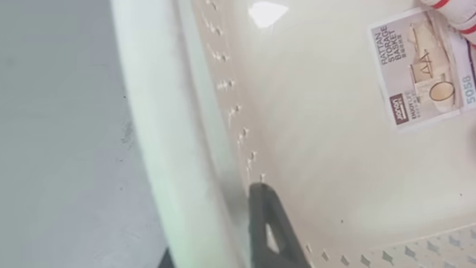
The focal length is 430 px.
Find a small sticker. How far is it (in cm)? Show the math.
Location: (442, 80)
Endpoints: (416, 8), (450, 115)
Size in the image = sqrt((450 - 416)^2 + (115 - 8)^2) = 112 px
Physical size ≈ 7.2 cm
Depth = focal length * physical size / size in the image = 430 * 7.2 / 112 = 27.6 cm
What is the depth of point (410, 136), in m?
0.283
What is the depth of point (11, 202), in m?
0.308
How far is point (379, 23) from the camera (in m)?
0.274
